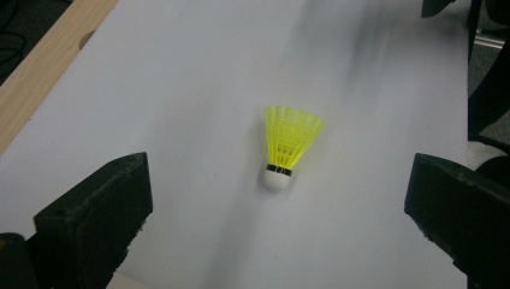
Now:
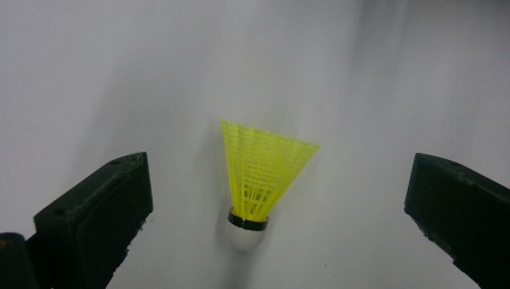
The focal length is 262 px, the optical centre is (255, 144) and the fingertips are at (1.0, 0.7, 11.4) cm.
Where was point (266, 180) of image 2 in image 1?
[292, 139]
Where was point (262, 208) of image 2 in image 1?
[289, 160]
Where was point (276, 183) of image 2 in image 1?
[298, 142]
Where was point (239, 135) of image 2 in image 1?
[276, 111]
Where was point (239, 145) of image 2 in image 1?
[276, 117]
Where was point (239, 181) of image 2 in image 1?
[275, 140]
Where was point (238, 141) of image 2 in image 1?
[275, 115]
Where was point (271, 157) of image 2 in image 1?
[295, 123]
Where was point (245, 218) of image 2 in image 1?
[278, 165]
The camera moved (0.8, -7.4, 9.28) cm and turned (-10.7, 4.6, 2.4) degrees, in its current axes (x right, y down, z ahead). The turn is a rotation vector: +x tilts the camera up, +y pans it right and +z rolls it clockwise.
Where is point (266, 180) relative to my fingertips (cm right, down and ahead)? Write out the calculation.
Same point in image 1: (292, 139)
Lens distortion: small
With the camera's turn undone = (292, 139) rotated by (10.7, -4.6, -2.4) degrees = (270, 88)
Parallax in y = 88 - 180 = -92 px
Pixels from centre = 88 - 144 = -56 px
Depth = (focal length × move down - pixels from centre × move ahead) / parallax = (262 × (-7.4) - (-56) × 9.28) / (-92) = (-1938.8 - (-519.68)) / (-92) = -1419.12 / (-92) = 15.4 cm
Right of the camera = (x - centre x) × depth / focal length = (266 - 255) × 15.4 / 262 = 0.6 cm
Down from the camera = (y - centre y) × depth / focal length = (180 - 144) × 15.4 / 262 = 2.1 cm
From the fingertips = (right, down, depth) - fingertips = (0.6, 2.1, 15.4) - (1.0, 0.7, 11.4) = (-0.4, 1.4, 4.0) cm
Between the fingers? no
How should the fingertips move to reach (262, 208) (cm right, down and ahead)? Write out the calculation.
Same point in image 1: (289, 160)
Lens distortion: small
With the camera's turn undone = (289, 160) rotated by (10.7, -4.6, -2.4) degrees = (267, 110)
Parallax in y = 110 - 208 = -98 px
Pixels from centre = 110 - 144 = -34 px
Depth = (focal length × move down - pixels from centre × move ahead) / parallax = (262 × (-7.4) - (-34) × 9.28) / (-98) = (-1938.8 - (-315.52)) / (-98) = -1623.28 / (-98) = 16.6 cm
Right of the camera = (x - centre x) × depth / focal length = (262 - 255) × 16.6 / 262 = 0.4 cm
Down from the camera = (y - centre y) × depth / focal length = (208 - 144) × 16.6 / 262 = 4.1 cm
From the fingertips = (right, down, depth) - fingertips = (0.4, 4.1, 16.6) - (1.0, 0.7, 11.4) = (-0.6, 3.4, 5.2) cm
Between the fingers? no
